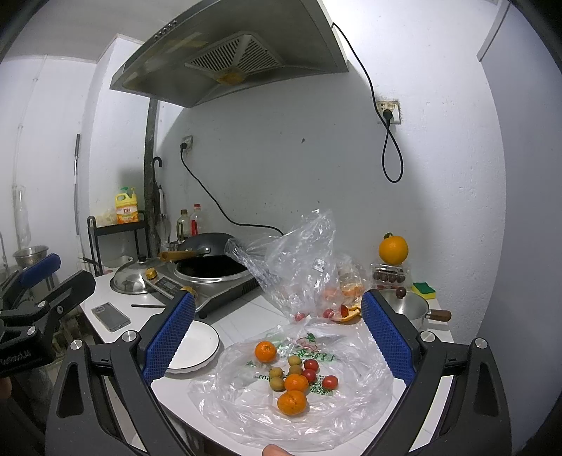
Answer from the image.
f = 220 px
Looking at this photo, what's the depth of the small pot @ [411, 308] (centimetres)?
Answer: Approximately 45.7 cm
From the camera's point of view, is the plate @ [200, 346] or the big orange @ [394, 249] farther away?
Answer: The big orange
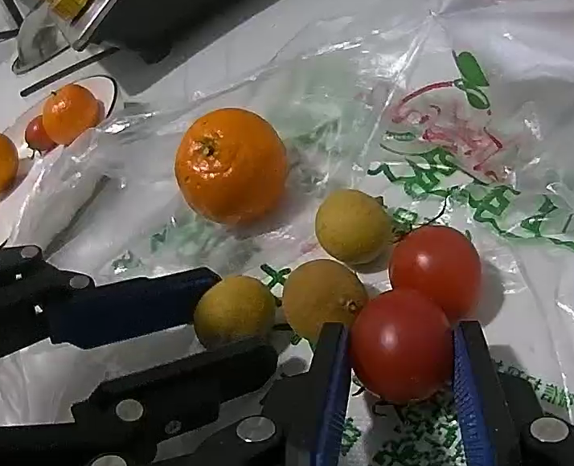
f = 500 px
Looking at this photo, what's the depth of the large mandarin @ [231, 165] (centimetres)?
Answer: Approximately 17.9 cm
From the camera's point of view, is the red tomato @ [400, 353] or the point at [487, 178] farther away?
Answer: The point at [487, 178]
